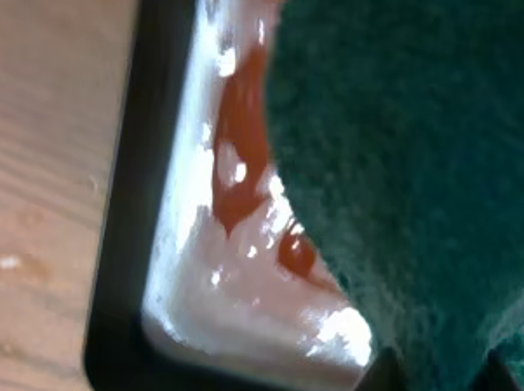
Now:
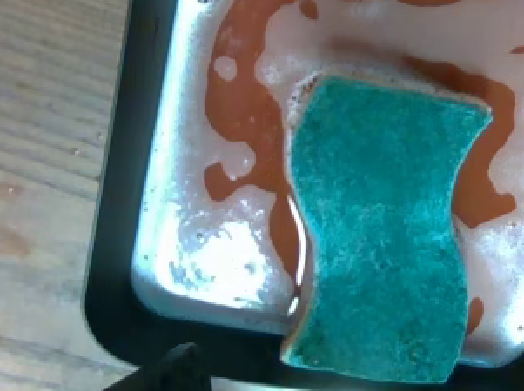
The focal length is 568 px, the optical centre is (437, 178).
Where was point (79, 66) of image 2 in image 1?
[96, 101]
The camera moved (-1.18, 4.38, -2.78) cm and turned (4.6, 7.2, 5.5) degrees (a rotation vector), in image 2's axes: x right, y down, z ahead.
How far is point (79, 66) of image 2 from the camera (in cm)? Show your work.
Match in image 1: (96, 101)
Lens distortion: too large to triangulate
Depth by eye ≈ 21.6 cm
